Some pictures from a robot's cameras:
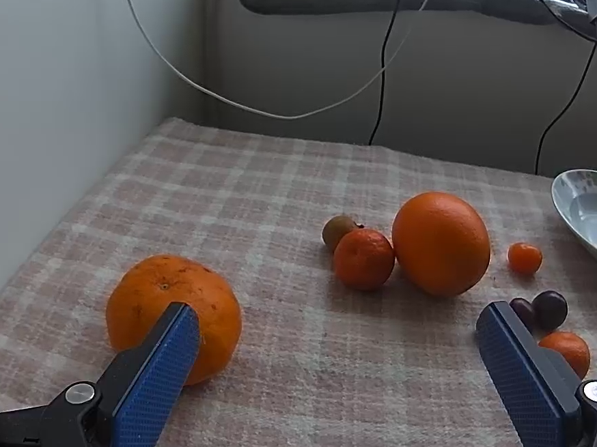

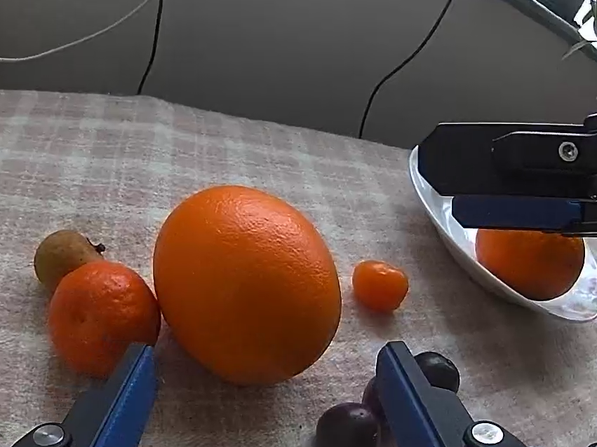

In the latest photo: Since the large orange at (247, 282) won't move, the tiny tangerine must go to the left in the image to meet it.
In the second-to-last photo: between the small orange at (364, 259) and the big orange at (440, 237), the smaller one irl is the small orange.
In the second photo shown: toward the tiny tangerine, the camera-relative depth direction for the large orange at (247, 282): farther
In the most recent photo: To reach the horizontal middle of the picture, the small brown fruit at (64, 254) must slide right.
